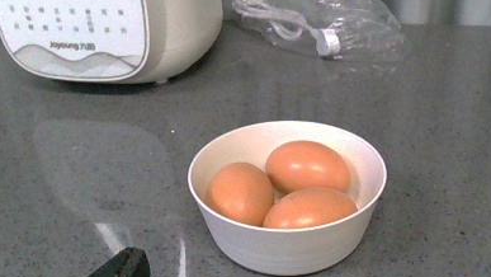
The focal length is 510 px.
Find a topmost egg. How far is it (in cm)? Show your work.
Location: (300, 164)
Endpoints: (265, 167), (346, 165)
Size in the image = √((346 - 265)² + (167 - 165)²) = 81 px
Real size ≈ 5.4 cm
Distance = focal length · real size / size in the image = 510 · 5.4 / 81 = 34.0 cm
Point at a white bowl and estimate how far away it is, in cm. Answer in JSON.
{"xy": [315, 249], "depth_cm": 27.2}
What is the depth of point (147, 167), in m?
0.395
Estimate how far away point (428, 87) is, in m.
0.533
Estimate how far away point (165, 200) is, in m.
0.357
